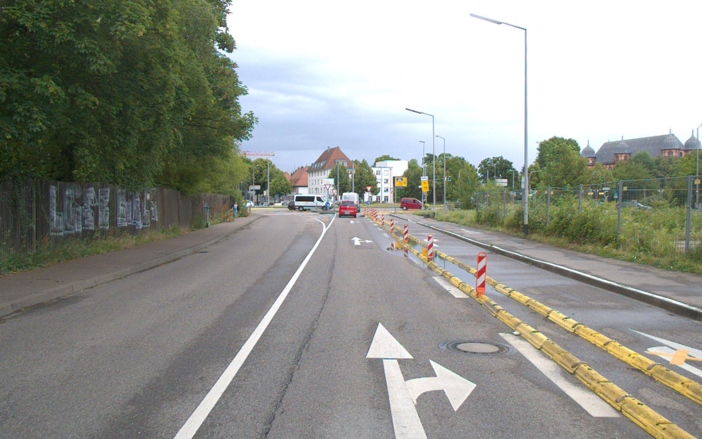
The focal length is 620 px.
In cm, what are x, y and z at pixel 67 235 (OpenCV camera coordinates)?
(-779, 42, 1696)

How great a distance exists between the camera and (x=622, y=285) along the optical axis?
11565mm

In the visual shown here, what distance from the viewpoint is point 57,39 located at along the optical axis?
36.9 feet

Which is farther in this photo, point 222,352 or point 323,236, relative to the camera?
point 323,236

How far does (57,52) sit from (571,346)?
1005 centimetres

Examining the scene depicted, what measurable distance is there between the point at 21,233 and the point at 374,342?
37.8 feet

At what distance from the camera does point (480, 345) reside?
6425mm

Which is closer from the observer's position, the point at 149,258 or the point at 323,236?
the point at 149,258

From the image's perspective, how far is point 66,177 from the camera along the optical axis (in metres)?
17.0

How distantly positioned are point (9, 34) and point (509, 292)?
9919 mm

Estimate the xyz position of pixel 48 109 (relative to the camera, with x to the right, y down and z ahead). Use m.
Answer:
(-5.66, -1.95, 11.55)

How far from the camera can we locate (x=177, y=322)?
25.0 feet

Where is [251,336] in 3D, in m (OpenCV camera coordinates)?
(-1.10, 1.23, 6.81)

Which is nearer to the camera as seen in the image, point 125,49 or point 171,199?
point 125,49

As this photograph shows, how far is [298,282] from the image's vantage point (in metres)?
11.3

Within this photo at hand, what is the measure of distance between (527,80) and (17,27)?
771 inches

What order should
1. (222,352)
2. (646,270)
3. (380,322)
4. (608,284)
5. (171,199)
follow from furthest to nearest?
1. (171,199)
2. (646,270)
3. (608,284)
4. (380,322)
5. (222,352)

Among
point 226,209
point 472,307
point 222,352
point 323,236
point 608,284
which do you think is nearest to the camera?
point 222,352

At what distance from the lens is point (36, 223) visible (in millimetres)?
14056

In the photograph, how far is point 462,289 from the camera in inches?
420

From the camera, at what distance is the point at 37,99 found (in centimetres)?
1132

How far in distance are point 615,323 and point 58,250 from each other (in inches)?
506

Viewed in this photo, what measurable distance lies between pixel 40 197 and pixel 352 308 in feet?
35.0
